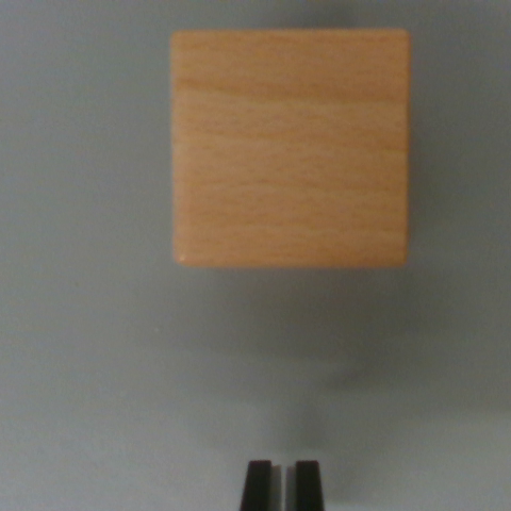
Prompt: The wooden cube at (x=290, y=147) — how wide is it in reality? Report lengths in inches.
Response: 1.7 inches

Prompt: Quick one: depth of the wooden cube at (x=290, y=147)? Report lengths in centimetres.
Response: 12.1 centimetres

